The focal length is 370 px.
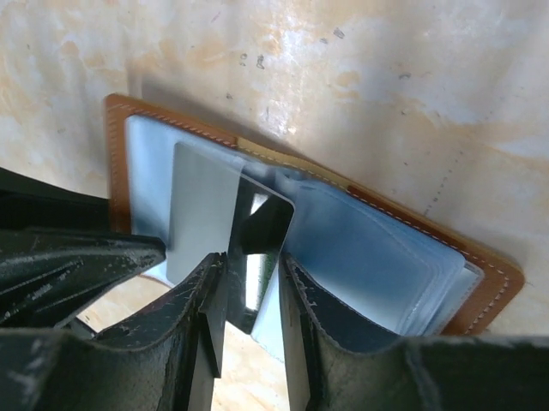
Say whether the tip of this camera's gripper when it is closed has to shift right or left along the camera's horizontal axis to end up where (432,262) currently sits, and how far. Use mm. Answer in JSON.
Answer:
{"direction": "right", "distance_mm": 59}

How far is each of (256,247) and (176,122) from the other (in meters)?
0.059

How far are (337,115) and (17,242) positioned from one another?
0.126 m

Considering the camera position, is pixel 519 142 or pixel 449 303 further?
pixel 449 303

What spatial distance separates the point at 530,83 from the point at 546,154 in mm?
18

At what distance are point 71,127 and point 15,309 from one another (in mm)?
99

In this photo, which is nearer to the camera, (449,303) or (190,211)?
(449,303)

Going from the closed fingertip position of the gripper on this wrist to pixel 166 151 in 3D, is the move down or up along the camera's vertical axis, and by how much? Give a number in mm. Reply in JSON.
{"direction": "up", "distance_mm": 44}

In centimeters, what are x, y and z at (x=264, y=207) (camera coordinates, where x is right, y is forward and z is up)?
(-0.4, 13.9, -0.1)

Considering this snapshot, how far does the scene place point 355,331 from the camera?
0.073m

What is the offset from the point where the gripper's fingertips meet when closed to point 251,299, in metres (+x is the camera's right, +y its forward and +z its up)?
(-0.001, 0.016, -0.020)

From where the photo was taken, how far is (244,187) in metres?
0.139

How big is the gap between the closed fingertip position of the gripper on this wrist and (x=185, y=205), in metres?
0.038

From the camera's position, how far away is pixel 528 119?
3.67 inches

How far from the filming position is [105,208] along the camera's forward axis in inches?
6.81

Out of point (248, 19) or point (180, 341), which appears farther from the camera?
point (248, 19)

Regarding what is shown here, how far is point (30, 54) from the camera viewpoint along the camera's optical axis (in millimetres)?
189

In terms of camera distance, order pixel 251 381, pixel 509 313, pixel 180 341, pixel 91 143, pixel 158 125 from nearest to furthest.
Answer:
pixel 180 341 → pixel 509 313 → pixel 158 125 → pixel 91 143 → pixel 251 381

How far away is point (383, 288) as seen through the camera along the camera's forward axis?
5.06 inches

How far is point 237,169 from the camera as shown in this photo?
0.453 feet

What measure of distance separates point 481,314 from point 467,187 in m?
0.045

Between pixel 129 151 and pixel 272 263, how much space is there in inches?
3.05

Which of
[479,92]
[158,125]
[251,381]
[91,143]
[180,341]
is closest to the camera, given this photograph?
[180,341]

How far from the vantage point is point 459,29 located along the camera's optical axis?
9.2 cm

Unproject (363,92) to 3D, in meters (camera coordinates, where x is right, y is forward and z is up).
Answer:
(0.026, 0.111, 0.034)

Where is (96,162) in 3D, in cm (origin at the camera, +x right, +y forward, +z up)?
(-9.9, 20.2, 2.4)

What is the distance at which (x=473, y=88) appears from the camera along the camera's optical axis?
9.6cm
